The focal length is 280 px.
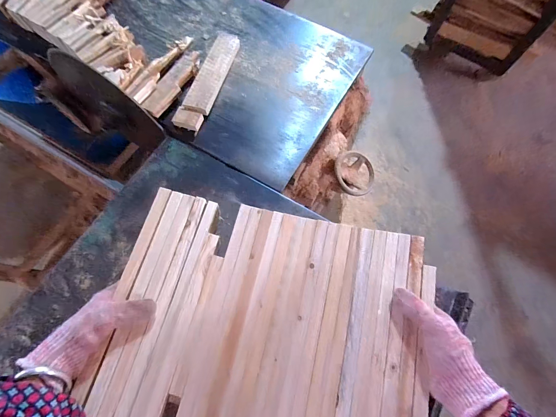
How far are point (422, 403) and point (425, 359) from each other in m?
0.05

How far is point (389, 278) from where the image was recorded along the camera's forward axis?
0.38 m

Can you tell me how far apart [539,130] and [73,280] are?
6.274 feet

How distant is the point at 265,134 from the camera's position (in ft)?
1.75

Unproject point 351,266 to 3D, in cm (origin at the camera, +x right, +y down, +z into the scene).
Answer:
(10.4, 8.2, 39.5)

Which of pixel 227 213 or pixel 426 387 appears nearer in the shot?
pixel 426 387

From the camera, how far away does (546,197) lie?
52.56 inches

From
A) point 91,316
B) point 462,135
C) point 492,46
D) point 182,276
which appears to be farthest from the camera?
point 462,135

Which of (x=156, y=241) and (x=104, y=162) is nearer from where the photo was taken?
(x=156, y=241)

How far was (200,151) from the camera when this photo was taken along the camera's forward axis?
0.52 m

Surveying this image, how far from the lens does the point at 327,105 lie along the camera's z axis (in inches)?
21.88

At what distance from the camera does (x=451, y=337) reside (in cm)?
31.8

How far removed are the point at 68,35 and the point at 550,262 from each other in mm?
1917

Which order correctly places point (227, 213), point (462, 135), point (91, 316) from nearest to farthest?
point (91, 316) < point (227, 213) < point (462, 135)

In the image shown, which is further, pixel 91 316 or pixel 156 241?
pixel 156 241

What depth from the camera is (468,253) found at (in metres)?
1.21

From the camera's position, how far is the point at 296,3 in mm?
1759

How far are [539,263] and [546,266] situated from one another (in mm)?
34

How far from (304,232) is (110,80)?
0.44m

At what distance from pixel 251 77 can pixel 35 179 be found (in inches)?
45.24

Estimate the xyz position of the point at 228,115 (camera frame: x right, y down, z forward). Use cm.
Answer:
(-9.7, -18.3, 54.6)

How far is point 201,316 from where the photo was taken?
37.1cm

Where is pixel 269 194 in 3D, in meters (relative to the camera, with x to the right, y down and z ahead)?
(-0.015, -0.025, 0.488)
